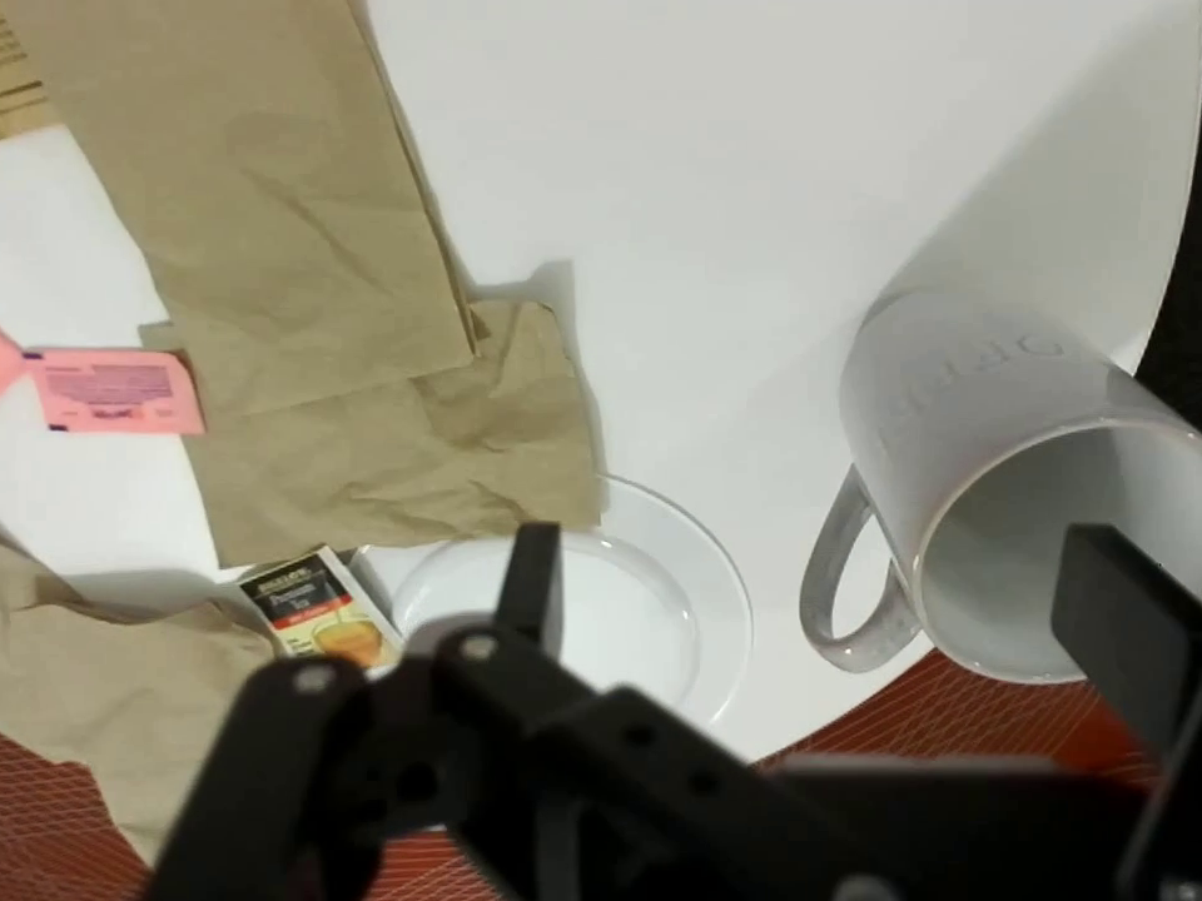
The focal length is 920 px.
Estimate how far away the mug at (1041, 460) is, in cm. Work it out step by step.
Actual size ≈ 9.6 cm
Edge pixels: (947, 656), (1095, 350)
Size in pixels = sqrt((1095 - 947)^2 + (656 - 350)^2) = 340 px
Distance from the camera = focal length * actual size / size in pixels = 920 * 9.6 / 340 = 26.0 cm
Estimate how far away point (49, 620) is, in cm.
38.8
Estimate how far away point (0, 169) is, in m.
0.31
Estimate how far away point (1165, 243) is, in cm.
32.2
